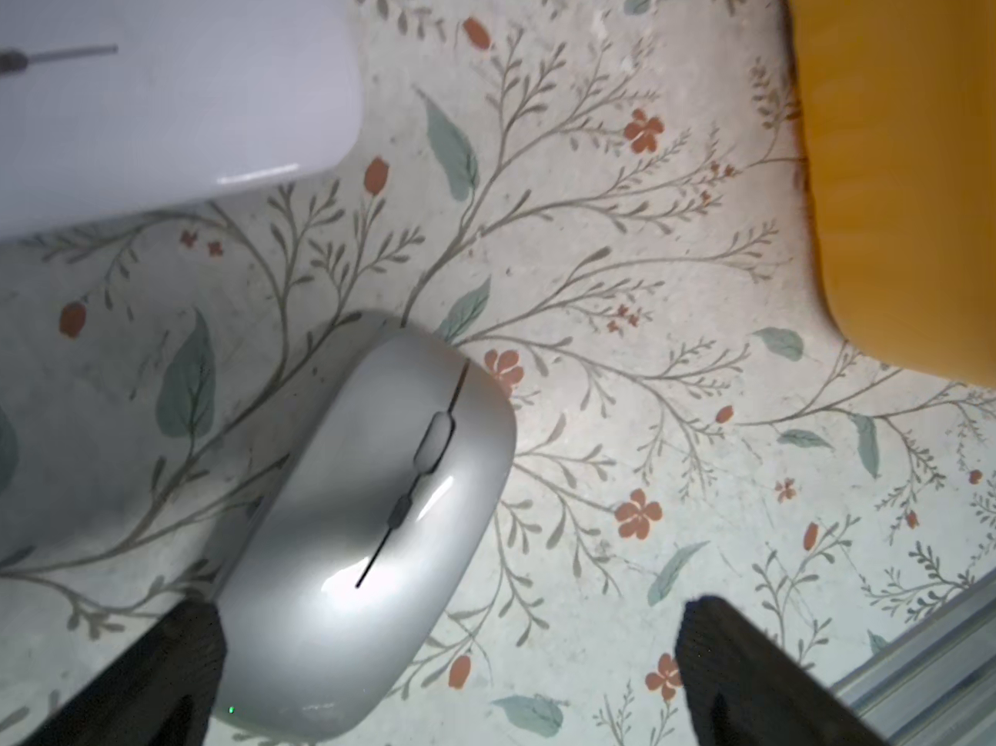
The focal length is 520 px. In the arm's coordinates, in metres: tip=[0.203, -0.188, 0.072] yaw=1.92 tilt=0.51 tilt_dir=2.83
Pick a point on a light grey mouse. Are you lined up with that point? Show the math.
Light grey mouse: at (333, 592)
Spot straight below the gripper: (396, 530)
Error right in the image ≈ -0.015 m
Error up in the image ≈ -0.013 m
Image right, in the arm's axes = (cos(yaw), sin(yaw)) = (cos(1.92), sin(1.92)) = (-0.342, 0.940)
Image up, in the arm's axes = (-sin(yaw), cos(yaw)) = (-0.940, -0.342)
Move = error right × image right + error up × image up = -0.015 × (-0.342, 0.940) + (-0.013) × (-0.940, -0.342) = (0.017, -0.010) m
New position = tip + move = (0.203, -0.188) + (0.017, -0.010) = (0.220, -0.198) m
Length of the move = √(0.017² + (-0.010)²) = 0.01972 m
Lined up (within 0.02 m)? 0.01972 < 0.02, so yes
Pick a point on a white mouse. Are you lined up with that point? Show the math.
White mouse: at (36, 67)
Spot straight below the gripper: (396, 530)
Error right in the image ≈ -0.069 m
Error up in the image ≈ 0.097 m
Image right, in the arm's axes = (cos(yaw), sin(yaw)) = (cos(1.92), sin(1.92)) = (-0.342, 0.940)
Image up, in the arm's axes = (-sin(yaw), cos(yaw)) = (-0.940, -0.342)
Move = error right × image right + error up × image up = -0.069 × (-0.342, 0.940) + 0.097 × (-0.940, -0.342) = (-0.068, -0.098) m
New position = tip + move = (0.203, -0.188) + (-0.068, -0.098) = (0.135, -0.286) m
Length of the move = √((-0.068)² + (-0.098)²) = 0.119 m
Lined up (within 0.02 m)? 0.119 ≥ 0.02, so no
